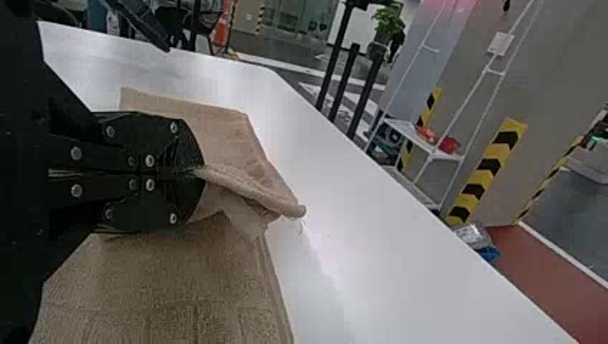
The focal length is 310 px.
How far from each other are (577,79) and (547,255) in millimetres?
1239

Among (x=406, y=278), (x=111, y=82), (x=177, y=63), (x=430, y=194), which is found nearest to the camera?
(x=406, y=278)

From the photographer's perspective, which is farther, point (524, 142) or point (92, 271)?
point (524, 142)

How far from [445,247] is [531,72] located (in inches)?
73.69

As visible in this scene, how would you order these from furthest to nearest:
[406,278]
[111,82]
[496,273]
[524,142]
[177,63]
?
[524,142]
[177,63]
[111,82]
[496,273]
[406,278]

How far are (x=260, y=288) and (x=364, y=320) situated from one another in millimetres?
91

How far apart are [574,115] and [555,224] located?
1320 millimetres

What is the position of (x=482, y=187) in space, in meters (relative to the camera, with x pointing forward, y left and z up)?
(2.016, -1.132, -0.107)

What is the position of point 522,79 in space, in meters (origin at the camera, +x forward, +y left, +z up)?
(1.788, -1.241, 0.529)

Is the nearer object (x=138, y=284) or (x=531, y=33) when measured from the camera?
(x=138, y=284)

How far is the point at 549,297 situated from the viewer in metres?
1.777

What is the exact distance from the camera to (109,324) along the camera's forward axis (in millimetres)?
178

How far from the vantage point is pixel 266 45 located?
7.008m

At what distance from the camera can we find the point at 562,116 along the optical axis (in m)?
1.938

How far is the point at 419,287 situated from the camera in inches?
11.94

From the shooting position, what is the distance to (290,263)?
0.282 meters

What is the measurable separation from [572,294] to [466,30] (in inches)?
71.10

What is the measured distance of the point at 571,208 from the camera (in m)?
3.401

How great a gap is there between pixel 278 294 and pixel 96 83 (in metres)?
0.483

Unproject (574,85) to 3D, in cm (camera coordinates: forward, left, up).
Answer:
(181.6, -156.3, 50.3)

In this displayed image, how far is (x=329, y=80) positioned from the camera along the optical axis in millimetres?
2341

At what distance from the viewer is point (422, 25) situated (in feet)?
8.095

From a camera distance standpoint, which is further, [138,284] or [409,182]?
[409,182]
